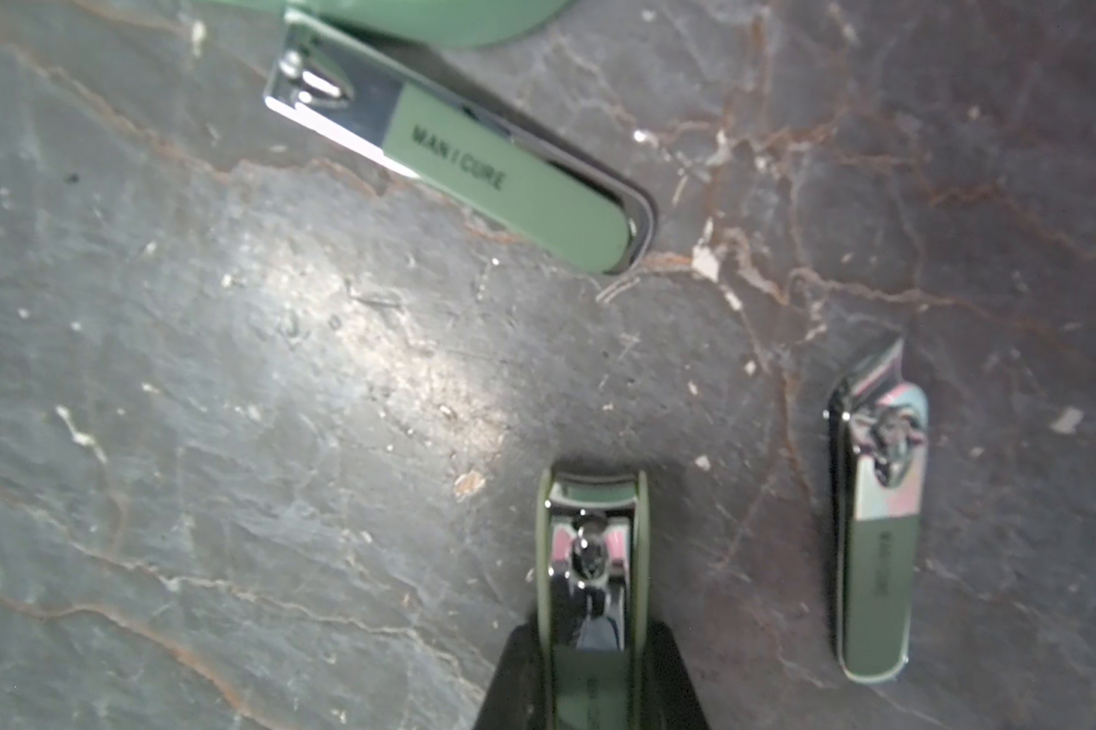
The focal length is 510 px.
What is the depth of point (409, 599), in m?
0.099
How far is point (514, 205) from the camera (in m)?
0.076
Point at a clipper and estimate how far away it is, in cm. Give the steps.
Pixel: (339, 87)
Edges: (279, 56), (647, 246)
Size in the image = sqrt((647 - 279)^2 + (246 - 56)^2) = 414 px
Actual size ≈ 6.0 cm
Depth = focal length * actual size / size in the image = 510 * 6.0 / 414 = 7.4 cm
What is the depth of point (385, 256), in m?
0.083
